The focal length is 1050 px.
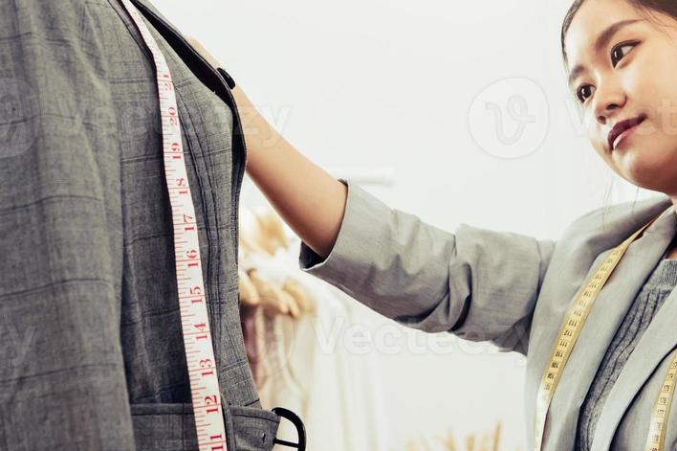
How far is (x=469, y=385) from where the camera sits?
10.2ft

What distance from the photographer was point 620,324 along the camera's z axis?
4.79 ft

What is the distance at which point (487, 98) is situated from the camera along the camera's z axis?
122 inches

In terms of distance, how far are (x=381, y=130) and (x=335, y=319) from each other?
4.07 feet

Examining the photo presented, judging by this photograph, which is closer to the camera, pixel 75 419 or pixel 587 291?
pixel 75 419

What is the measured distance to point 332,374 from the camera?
1.82m

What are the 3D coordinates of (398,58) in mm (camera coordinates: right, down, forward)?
(172, -479, 3007)

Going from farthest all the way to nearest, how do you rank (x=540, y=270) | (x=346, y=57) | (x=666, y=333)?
(x=346, y=57) > (x=540, y=270) > (x=666, y=333)

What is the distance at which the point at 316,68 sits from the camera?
289 cm

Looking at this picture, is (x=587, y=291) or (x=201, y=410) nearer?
(x=201, y=410)

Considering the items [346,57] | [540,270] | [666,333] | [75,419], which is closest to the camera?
[75,419]

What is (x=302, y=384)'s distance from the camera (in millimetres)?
1794

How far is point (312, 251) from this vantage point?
5.01 ft

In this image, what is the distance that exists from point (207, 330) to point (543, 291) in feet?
2.56

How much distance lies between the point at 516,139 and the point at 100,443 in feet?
8.35

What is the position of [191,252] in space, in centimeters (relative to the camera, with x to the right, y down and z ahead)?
(-13, 2, 94)

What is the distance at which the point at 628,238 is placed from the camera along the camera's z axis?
5.26 ft

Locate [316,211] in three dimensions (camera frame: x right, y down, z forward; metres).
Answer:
(-0.03, -0.02, 1.49)

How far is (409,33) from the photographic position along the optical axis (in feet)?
9.93

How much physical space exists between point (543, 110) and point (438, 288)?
1808 millimetres

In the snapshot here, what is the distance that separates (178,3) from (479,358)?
1334mm

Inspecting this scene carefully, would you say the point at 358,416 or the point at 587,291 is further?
the point at 358,416

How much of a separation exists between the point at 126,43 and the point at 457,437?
228cm
